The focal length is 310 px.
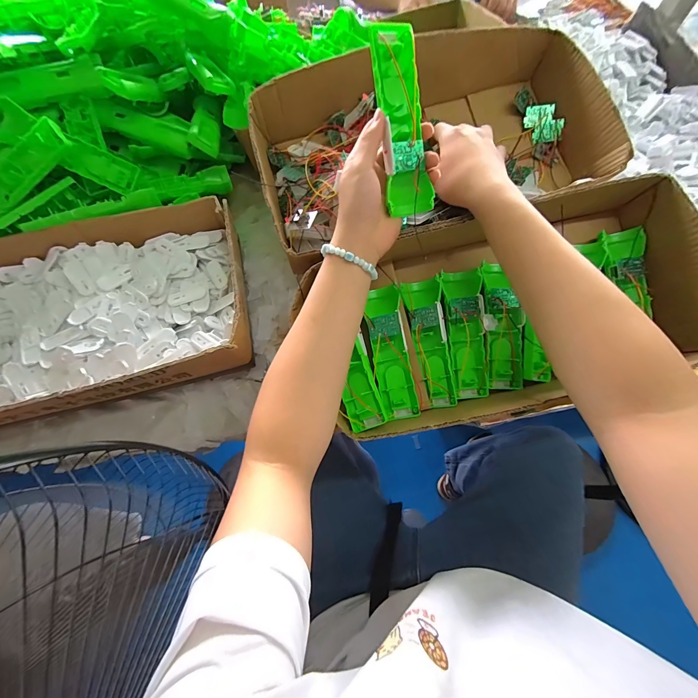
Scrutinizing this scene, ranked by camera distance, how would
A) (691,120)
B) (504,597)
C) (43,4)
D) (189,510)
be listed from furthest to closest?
(691,120)
(43,4)
(189,510)
(504,597)

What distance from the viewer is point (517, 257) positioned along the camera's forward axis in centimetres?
29.4

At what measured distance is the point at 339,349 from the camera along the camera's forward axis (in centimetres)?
31.4

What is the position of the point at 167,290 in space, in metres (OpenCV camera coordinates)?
(-0.238, -0.077, 0.402)

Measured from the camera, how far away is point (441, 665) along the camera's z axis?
0.213m

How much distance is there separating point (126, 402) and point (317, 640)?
1.288 feet

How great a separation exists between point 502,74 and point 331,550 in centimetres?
72.0

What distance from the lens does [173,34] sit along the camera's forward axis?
0.458m

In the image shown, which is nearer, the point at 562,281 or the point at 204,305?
the point at 562,281

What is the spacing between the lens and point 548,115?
1.388ft

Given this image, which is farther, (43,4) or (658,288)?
(43,4)

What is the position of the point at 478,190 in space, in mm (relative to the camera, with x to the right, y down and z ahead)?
(128, -157, 305)

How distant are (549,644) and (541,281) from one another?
11.57 inches

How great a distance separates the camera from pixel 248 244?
1.518 ft

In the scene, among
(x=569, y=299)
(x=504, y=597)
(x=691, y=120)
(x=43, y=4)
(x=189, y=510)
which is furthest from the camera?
(x=691, y=120)

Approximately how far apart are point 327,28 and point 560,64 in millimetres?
336

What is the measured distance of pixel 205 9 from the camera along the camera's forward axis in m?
0.430

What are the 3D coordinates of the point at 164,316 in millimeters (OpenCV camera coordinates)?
(-230, -41, 385)

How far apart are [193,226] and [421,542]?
571 millimetres

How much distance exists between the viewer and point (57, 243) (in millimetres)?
404

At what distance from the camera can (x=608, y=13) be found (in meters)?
0.708

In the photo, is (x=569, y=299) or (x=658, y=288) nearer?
(x=569, y=299)

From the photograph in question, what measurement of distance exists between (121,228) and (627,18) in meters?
1.085
